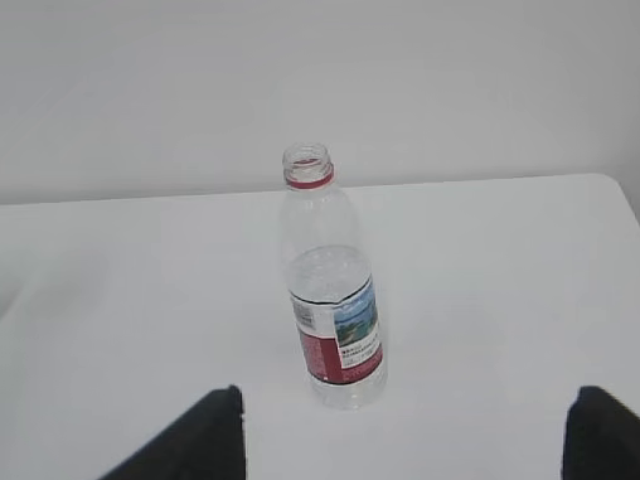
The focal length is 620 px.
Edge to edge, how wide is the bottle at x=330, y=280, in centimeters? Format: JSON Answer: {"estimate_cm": 5.8}
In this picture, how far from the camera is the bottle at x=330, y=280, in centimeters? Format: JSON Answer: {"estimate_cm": 40.9}
